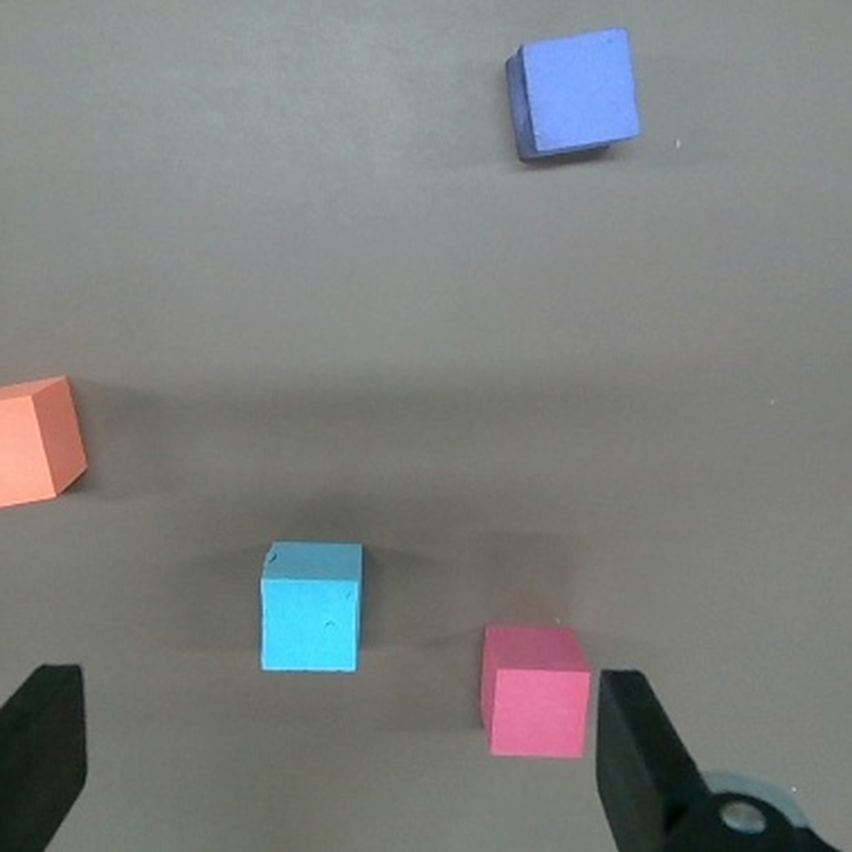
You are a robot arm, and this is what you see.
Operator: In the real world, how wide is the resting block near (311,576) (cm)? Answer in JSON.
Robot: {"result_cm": 5.6}
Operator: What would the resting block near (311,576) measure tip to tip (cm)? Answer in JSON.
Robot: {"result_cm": 7.9}
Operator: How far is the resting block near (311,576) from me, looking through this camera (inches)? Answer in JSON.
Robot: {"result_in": 20.4}
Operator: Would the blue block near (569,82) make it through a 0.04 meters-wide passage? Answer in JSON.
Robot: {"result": false}
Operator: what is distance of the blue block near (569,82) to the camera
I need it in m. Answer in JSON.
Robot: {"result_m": 0.474}
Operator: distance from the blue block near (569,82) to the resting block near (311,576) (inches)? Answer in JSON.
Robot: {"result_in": 12.6}
